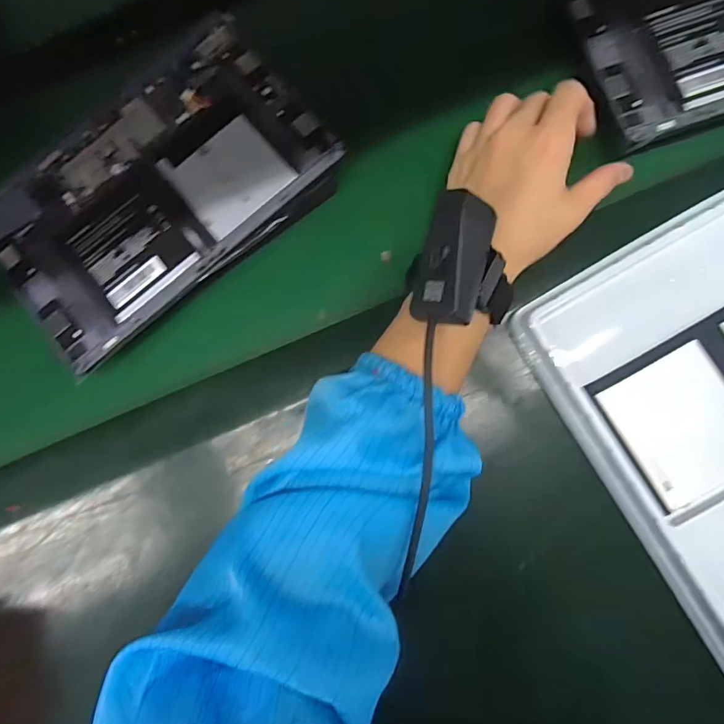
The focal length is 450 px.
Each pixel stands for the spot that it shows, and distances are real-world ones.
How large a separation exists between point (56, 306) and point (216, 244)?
129mm

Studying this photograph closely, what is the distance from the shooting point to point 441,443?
0.27 metres

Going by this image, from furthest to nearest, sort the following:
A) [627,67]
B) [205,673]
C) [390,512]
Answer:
1. [627,67]
2. [390,512]
3. [205,673]

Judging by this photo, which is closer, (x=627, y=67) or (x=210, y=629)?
(x=210, y=629)

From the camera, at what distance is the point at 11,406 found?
1.488 ft

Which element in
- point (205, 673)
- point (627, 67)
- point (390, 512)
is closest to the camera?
point (205, 673)

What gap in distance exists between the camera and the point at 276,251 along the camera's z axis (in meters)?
0.34

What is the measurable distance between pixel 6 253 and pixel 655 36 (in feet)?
1.65

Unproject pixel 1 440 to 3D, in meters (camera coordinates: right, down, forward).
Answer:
(-0.372, 0.080, 0.452)

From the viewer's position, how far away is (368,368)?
271 millimetres

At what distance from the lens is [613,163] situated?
307 mm

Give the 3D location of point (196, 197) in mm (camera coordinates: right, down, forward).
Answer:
(-124, -123, 326)

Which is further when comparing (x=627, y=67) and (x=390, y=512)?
(x=627, y=67)

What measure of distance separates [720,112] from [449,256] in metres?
0.24

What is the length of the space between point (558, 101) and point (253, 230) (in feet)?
0.71

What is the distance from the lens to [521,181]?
0.27 metres

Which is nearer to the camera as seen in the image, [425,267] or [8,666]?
[425,267]

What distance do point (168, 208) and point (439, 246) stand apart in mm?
212

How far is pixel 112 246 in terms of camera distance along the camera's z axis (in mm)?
325

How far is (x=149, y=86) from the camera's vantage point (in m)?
0.34

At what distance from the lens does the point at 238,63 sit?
339 millimetres

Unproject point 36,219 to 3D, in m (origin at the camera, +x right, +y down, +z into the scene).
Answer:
(-0.248, -0.109, 0.331)
